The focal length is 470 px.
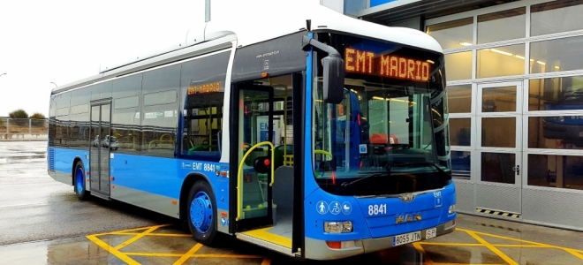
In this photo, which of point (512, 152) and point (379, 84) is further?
point (512, 152)

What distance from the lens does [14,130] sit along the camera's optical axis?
180ft

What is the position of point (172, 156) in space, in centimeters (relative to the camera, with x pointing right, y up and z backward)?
(-195, -40, -781)

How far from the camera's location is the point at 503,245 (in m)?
7.55

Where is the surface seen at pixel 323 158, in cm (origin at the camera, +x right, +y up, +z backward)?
(35, -28, -512)

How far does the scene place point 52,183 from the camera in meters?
15.7

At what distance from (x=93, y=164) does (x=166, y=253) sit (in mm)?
5100

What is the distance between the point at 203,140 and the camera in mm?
7109

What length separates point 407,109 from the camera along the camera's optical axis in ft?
19.0

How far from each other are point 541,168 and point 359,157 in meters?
5.58

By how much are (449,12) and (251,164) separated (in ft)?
22.5

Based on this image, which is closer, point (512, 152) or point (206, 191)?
point (206, 191)

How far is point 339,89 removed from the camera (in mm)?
4723

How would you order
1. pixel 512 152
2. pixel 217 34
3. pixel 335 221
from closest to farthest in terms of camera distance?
pixel 335 221 → pixel 217 34 → pixel 512 152

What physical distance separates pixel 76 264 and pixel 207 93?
2941mm

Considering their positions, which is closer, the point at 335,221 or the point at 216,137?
the point at 335,221

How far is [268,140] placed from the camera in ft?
22.0

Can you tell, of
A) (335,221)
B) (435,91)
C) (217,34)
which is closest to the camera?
(335,221)

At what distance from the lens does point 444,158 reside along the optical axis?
239 inches

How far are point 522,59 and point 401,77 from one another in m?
5.10

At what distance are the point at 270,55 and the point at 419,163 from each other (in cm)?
225

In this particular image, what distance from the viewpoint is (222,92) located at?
678 cm

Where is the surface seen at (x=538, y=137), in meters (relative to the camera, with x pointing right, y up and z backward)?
(4.75, -0.09, -9.14)
